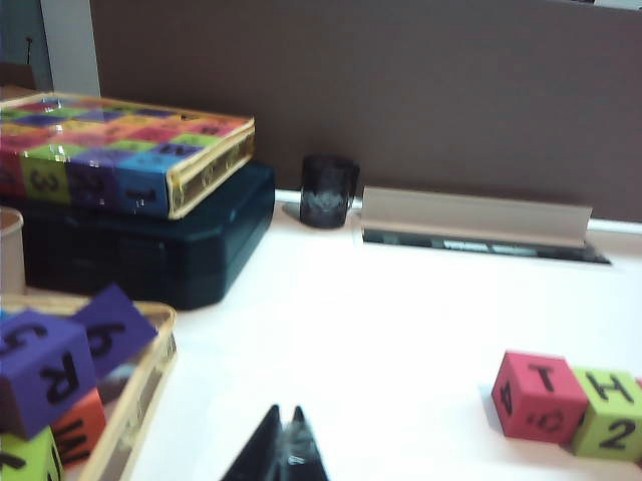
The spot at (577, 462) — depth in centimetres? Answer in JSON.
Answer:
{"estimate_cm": 35.0}
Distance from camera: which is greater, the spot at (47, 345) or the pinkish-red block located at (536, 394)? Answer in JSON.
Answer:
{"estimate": "pinkish-red block located at (536, 394)"}
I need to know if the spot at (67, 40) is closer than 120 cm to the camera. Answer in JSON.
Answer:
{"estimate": false}
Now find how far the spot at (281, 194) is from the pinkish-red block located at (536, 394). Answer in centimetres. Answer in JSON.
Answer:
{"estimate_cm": 53.1}
